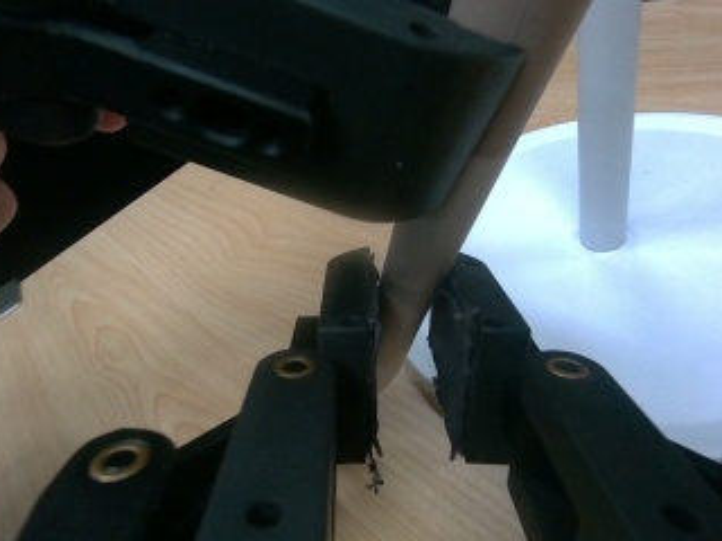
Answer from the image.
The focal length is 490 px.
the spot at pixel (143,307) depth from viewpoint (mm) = 323
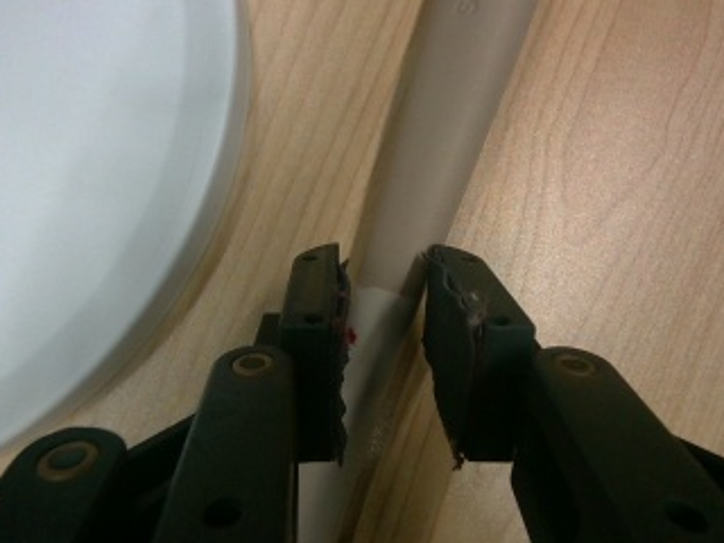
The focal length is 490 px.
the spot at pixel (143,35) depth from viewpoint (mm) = 115
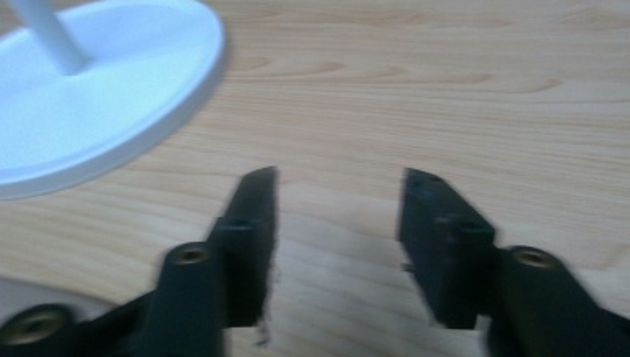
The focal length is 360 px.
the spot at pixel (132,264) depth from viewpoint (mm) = 153
